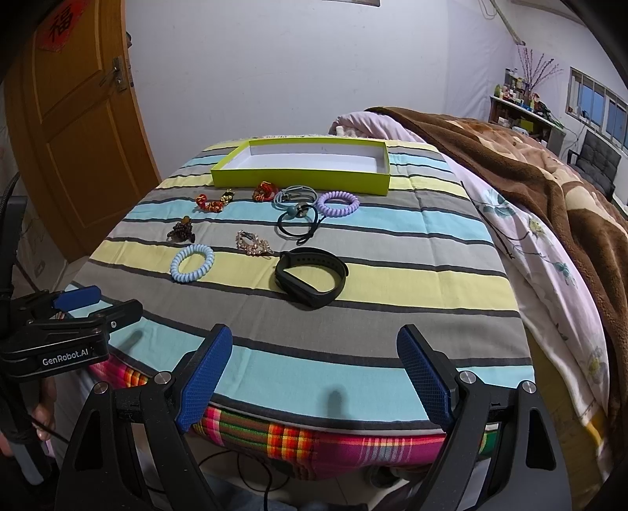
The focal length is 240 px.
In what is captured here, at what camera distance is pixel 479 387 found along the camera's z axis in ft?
0.207

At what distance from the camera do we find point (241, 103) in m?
1.100

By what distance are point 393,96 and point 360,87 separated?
0.267 meters

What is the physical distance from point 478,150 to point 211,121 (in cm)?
130.9

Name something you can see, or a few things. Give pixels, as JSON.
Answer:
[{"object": "red paper square", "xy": [59, 26]}, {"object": "orange wooden door", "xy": [77, 130]}]

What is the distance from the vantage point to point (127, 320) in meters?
0.138

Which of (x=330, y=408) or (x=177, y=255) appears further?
(x=177, y=255)

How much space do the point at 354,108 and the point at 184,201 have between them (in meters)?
1.386

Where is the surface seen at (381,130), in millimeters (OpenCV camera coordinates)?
(208, -401, 625)

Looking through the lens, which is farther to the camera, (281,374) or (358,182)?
(358,182)

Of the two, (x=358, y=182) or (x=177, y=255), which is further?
(x=358, y=182)

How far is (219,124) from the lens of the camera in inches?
45.10

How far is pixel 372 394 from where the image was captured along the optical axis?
0.464ft

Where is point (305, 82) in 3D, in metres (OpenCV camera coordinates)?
(-0.042, -1.046, 1.109)

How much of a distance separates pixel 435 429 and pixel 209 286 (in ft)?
0.737

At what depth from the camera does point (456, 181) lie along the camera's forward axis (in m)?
0.347

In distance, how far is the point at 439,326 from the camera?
175mm

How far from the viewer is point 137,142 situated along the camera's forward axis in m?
0.770
